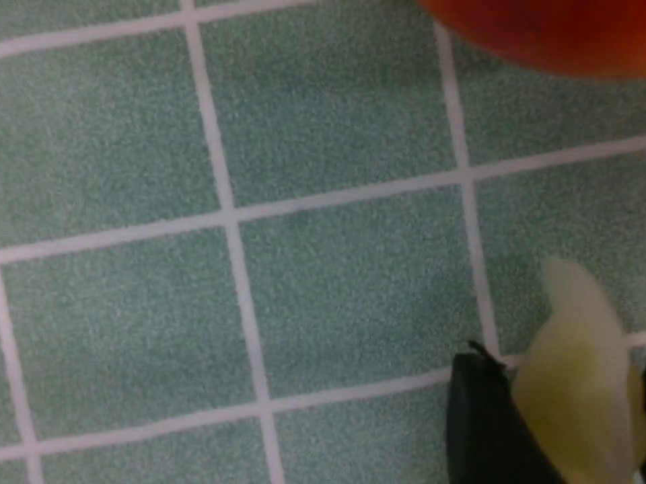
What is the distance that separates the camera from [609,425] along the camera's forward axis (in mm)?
114

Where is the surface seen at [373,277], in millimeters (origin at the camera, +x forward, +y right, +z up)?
(128, 11, -8)

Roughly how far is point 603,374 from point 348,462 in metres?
0.06

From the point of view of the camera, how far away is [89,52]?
127 millimetres

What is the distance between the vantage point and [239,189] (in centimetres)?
12.8

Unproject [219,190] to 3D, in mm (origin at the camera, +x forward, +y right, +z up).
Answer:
(127, -22, 11)

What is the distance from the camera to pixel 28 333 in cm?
12.8

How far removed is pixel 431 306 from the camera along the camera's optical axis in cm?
12.8

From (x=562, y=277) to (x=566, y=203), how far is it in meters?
0.02

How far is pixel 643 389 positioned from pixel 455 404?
1.39 inches

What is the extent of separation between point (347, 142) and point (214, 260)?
0.122 feet

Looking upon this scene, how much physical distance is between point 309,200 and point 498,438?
0.208 feet

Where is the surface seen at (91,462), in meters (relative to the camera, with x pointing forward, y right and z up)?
(0.129, -0.049, -0.047)

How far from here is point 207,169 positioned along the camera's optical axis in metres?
0.13

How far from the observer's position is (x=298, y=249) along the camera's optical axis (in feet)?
0.42

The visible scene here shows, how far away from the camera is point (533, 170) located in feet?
0.42

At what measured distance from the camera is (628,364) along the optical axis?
4.71 inches
